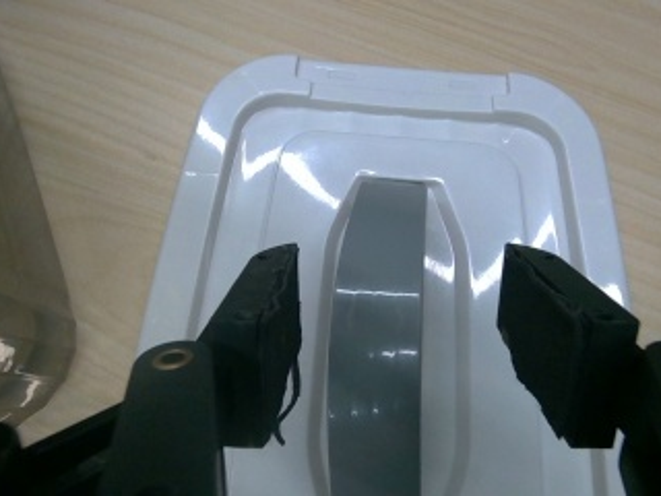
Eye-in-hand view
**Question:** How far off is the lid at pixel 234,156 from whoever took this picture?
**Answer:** 18.8 centimeters

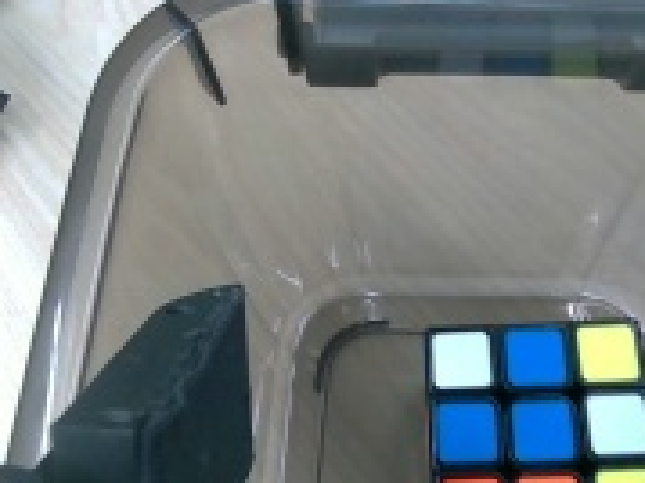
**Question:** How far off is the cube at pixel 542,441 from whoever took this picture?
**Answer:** 18.3 centimeters

